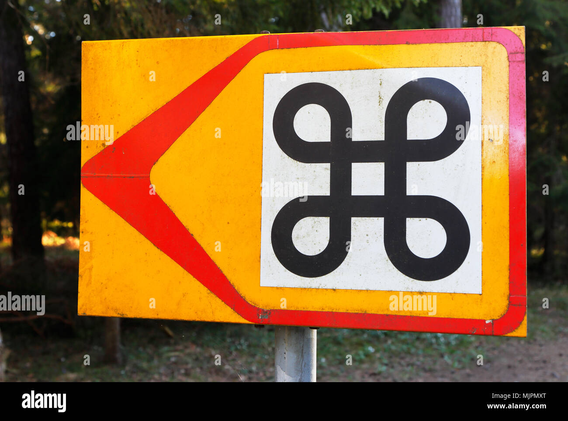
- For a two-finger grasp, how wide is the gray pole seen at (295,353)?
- 2.3 inches
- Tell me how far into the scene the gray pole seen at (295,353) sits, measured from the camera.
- 37.6 inches
